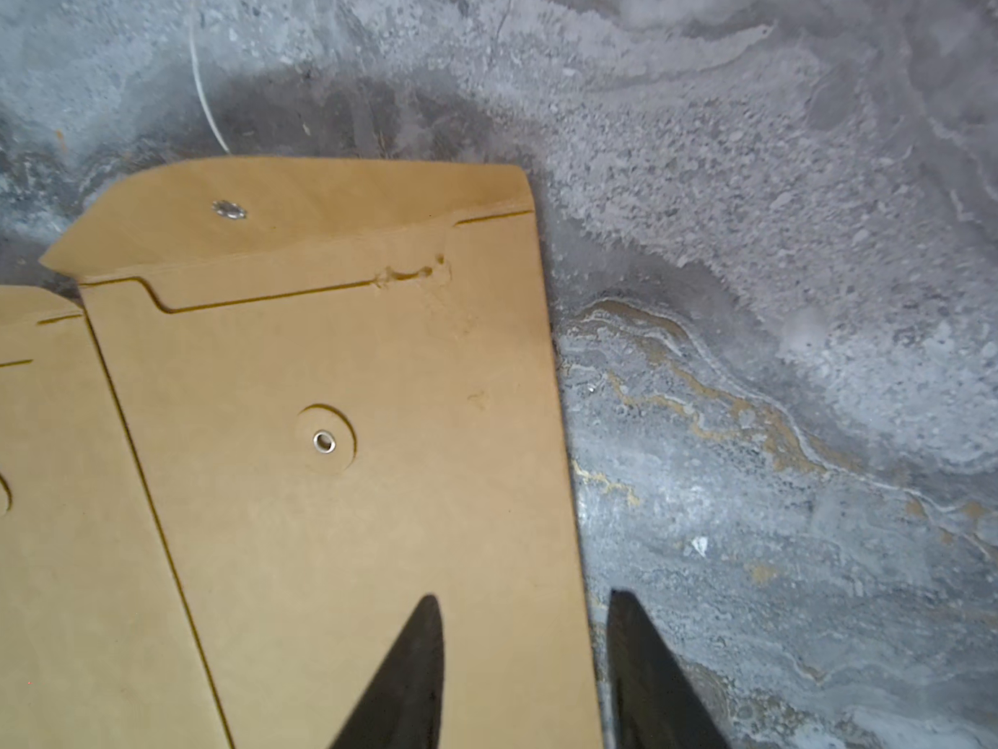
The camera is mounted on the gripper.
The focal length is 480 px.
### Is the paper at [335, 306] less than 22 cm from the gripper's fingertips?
yes

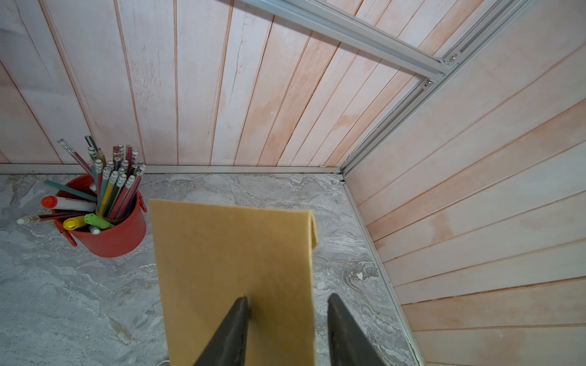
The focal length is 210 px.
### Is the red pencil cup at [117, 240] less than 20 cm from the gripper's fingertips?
no

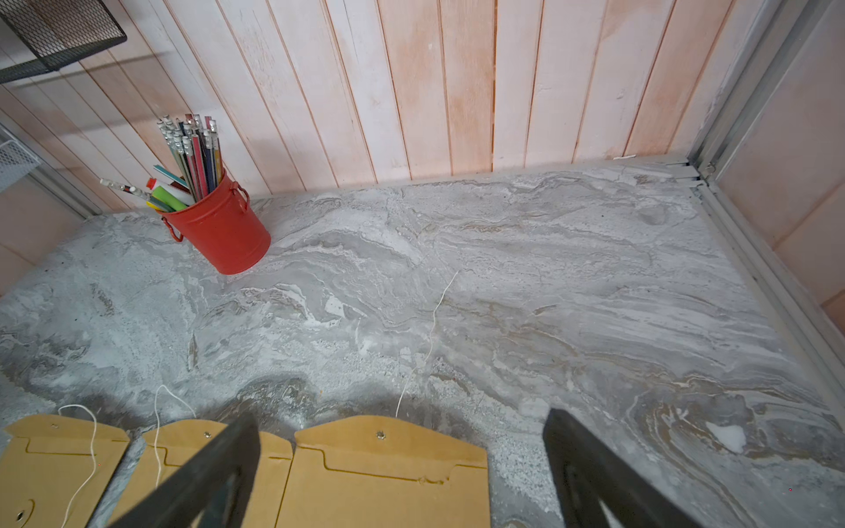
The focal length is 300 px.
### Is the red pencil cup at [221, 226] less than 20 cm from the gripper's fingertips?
no

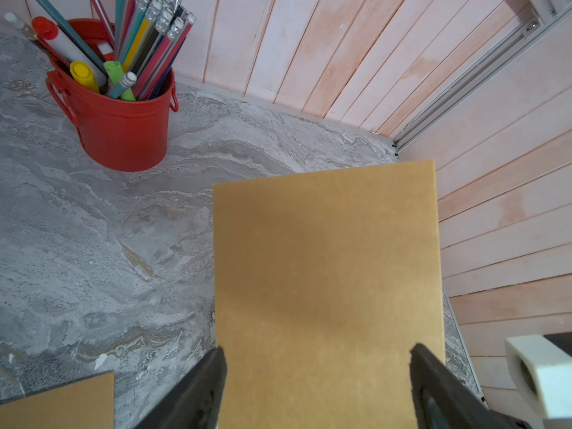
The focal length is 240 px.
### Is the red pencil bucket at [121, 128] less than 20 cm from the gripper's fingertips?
no

